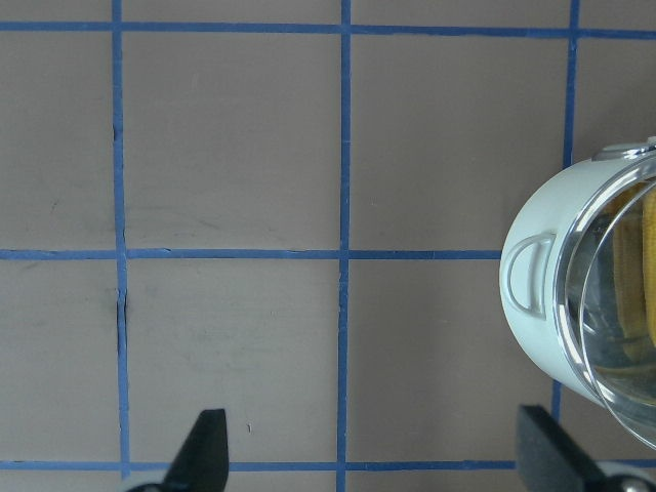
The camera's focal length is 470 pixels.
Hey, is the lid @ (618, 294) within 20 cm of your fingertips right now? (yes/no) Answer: No.
